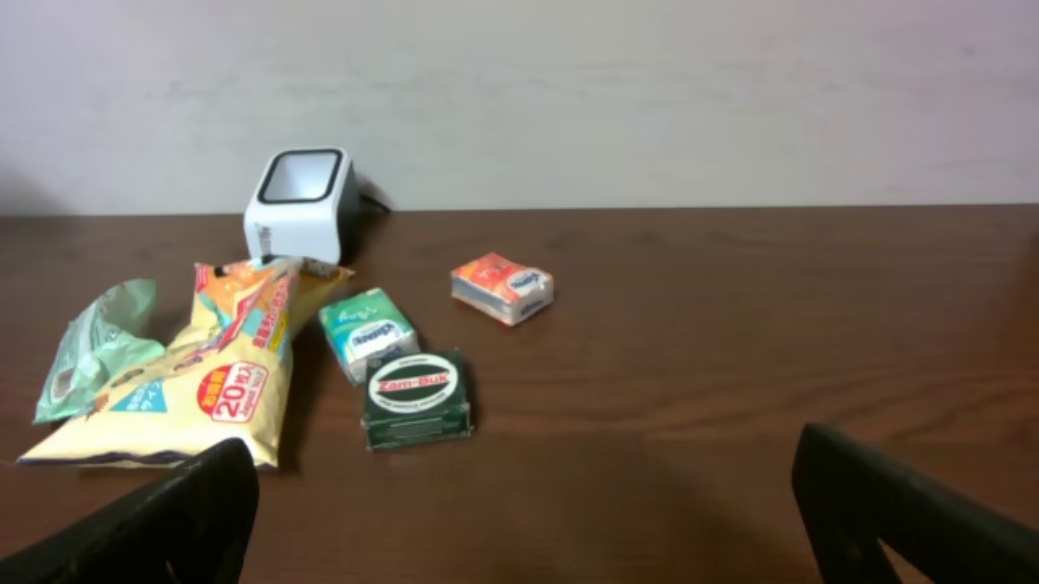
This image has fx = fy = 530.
[request] Which way must the small teal packet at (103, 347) move to reach the round label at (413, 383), left or right?
[A] left
[B] right
[reply] [B]
[request] Is the round label less wide than 8 centimetres?
[A] No
[B] Yes
[reply] [B]
